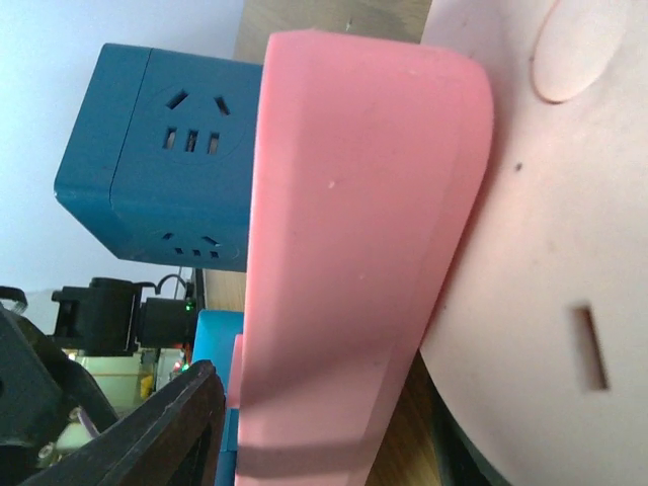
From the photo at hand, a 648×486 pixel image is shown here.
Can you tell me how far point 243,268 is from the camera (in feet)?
0.495

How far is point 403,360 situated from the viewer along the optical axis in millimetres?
69

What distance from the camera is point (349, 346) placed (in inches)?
2.58

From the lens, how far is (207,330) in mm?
116

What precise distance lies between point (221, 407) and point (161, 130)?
7.9 centimetres

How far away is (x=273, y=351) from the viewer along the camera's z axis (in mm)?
66

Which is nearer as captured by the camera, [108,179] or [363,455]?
[363,455]

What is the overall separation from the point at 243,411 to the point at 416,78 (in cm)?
6.5

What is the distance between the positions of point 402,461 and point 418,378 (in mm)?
26

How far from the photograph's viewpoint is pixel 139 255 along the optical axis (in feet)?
0.472

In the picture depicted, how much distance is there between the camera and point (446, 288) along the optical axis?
2.45 inches

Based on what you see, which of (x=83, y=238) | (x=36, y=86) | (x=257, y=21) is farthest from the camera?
(x=83, y=238)

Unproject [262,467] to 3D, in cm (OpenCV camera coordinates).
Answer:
(-1.4, 5.0, 8.8)

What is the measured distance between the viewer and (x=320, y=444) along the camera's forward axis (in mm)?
82

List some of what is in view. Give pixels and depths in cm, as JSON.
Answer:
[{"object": "socket", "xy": [182, 152], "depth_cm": 11.4}]

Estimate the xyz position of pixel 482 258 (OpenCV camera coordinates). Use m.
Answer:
(0.022, 0.002, 0.054)

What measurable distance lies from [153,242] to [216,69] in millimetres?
61

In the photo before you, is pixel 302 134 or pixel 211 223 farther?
pixel 211 223
